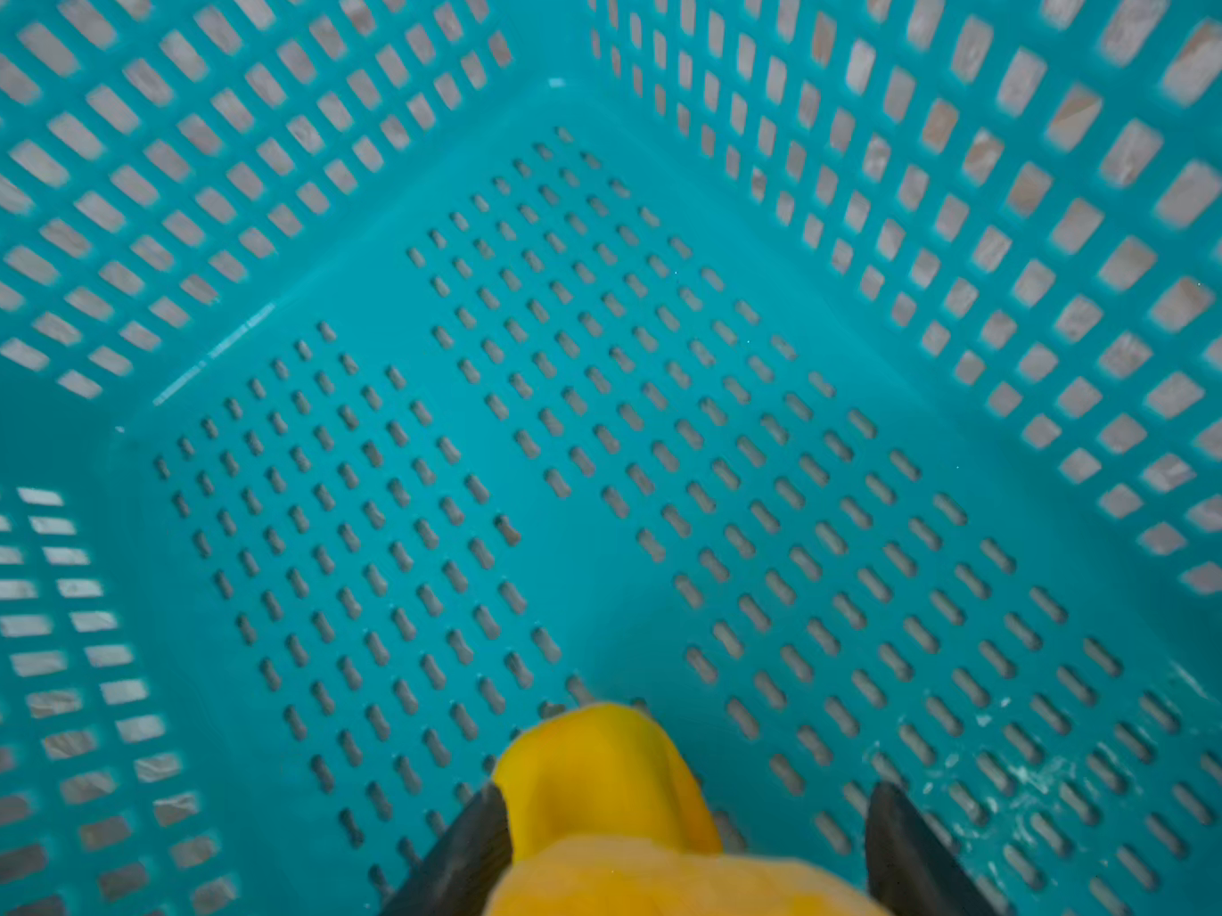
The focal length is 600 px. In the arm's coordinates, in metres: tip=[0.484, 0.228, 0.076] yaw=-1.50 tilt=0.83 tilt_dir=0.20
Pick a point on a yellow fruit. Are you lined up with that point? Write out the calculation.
Yellow fruit: at (604, 770)
Going straight down, the gripper lands at: (709, 782)
Error right in the image ≈ -0.017 m
Error up in the image ≈ 0.005 m
Image right, in the arm's axes = (cos(yaw), sin(yaw)) = (cos(-1.50), sin(-1.50)) = (0.071, -0.997)
Image up, in the arm's axes = (-sin(yaw), cos(yaw)) = (0.997, 0.071)
Move = error right * image right + error up * image up = -0.017 * (0.071, -0.997) + 0.005 * (0.997, 0.071) = (0.004, 0.017) m
Goal = tip + move = (0.484, 0.228) + (0.004, 0.017) = (0.488, 0.245) m
Length of the move = sqrt(0.004^2 + 0.017^2) = 0.017 m
Lined up (within 0.02 m)? 0.017 < 0.02, so yes
